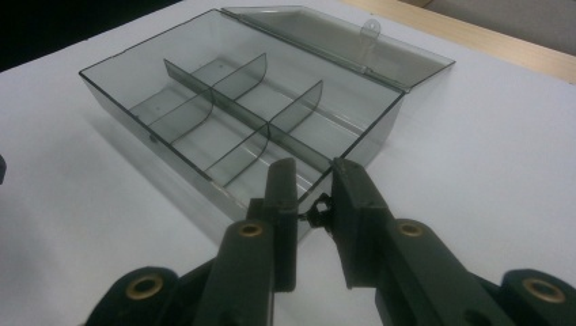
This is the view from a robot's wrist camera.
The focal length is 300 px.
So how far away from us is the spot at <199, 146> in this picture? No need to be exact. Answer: The spot at <199, 146> sits about 0.22 m away.
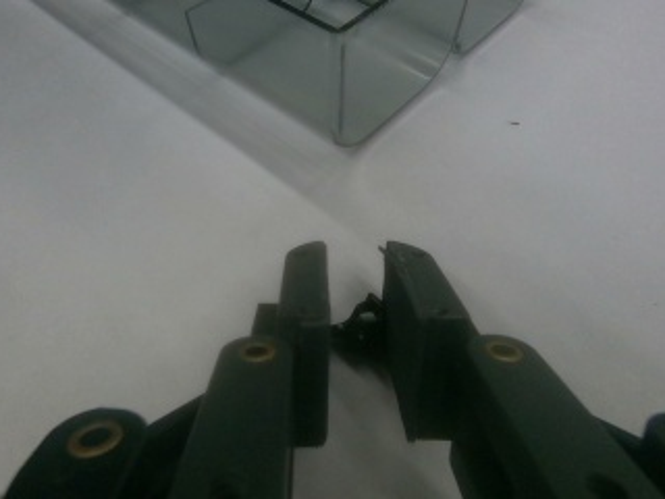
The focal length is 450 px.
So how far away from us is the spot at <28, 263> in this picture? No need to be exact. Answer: The spot at <28, 263> sits about 0.12 m away.
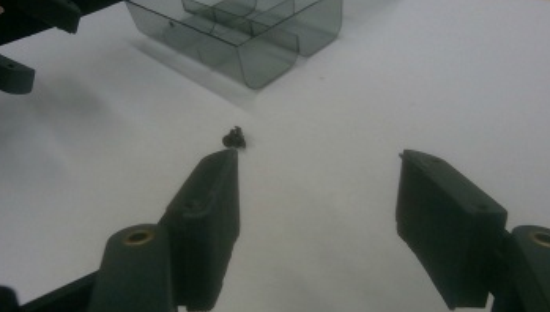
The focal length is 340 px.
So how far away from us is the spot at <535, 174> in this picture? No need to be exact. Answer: The spot at <535, 174> sits about 0.19 m away.
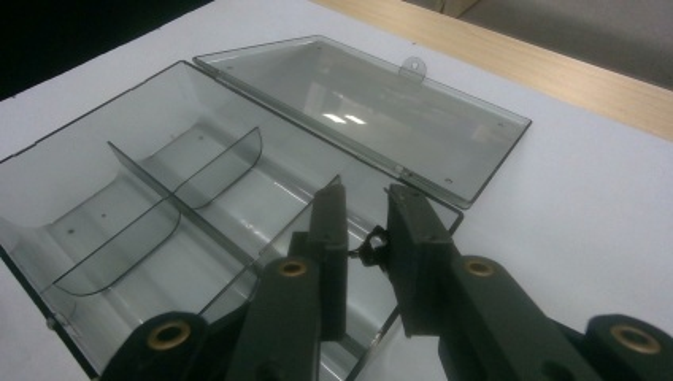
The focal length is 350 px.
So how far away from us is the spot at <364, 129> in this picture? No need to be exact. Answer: The spot at <364, 129> sits about 0.23 m away.
